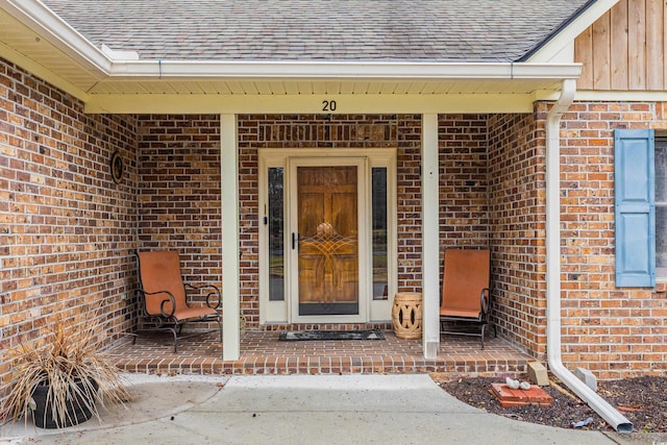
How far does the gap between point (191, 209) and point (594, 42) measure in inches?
168

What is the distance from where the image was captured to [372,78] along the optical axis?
3514mm

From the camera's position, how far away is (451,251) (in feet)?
16.6

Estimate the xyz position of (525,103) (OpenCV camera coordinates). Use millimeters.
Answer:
(1662, -1027, 3973)

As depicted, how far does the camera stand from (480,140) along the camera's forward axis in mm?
5191

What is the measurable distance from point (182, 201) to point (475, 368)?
350 centimetres

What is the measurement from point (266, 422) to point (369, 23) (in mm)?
4030

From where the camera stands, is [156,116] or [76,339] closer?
[76,339]

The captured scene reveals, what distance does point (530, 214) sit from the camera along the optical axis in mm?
4027

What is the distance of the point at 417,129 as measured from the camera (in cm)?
527

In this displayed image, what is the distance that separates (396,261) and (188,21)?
3.47 meters

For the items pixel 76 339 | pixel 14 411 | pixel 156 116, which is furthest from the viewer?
pixel 156 116

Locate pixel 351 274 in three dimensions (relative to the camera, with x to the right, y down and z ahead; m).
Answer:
(0.21, 0.60, 5.32)

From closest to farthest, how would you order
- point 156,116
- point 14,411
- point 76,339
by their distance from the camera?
point 14,411 < point 76,339 < point 156,116

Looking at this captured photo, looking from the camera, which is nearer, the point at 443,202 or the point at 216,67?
the point at 216,67

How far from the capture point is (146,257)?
4.71 meters

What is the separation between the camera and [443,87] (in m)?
3.77

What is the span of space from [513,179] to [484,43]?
1.31 meters

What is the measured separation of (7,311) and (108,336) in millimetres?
1496

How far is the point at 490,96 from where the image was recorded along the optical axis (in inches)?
156

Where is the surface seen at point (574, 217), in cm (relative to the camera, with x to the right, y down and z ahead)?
(206, -4, 392)

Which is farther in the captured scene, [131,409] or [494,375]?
[494,375]

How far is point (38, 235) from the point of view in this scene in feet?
10.9
